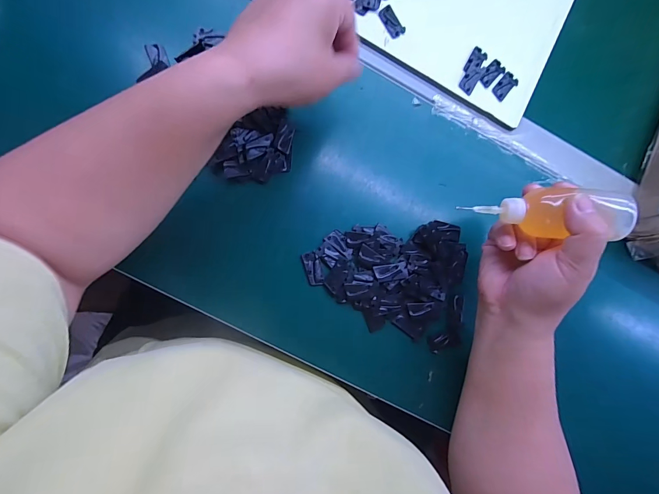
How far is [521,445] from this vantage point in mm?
277

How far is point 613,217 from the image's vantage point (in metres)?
0.26

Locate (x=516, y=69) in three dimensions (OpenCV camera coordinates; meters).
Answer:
(0.208, -0.198, 0.381)

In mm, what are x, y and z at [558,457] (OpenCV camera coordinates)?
(192, 177, 287)

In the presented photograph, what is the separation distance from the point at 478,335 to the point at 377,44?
31.0 centimetres

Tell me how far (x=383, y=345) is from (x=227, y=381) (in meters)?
0.18

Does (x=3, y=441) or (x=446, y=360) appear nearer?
(x=3, y=441)

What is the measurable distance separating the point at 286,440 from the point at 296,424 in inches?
0.53

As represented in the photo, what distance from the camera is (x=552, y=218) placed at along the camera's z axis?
25.6cm

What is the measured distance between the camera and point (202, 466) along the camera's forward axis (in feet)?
0.52

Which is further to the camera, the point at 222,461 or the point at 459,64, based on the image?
the point at 459,64

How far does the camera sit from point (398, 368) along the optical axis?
13.58 inches

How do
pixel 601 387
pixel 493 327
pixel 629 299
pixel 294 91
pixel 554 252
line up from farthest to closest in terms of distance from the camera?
pixel 601 387 > pixel 629 299 > pixel 493 327 > pixel 554 252 > pixel 294 91

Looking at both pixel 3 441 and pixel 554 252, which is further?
pixel 554 252

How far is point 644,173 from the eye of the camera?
393mm

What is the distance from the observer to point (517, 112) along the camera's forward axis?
0.37 metres

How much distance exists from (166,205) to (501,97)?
0.36 metres

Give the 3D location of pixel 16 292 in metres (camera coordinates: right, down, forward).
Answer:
(-0.158, 0.023, 0.173)

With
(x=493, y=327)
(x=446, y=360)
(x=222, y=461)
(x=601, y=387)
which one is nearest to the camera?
(x=222, y=461)

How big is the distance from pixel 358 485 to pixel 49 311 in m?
0.21

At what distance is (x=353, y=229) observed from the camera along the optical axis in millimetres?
348

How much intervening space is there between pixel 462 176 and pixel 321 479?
1.031 feet

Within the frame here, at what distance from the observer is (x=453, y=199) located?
1.226 ft
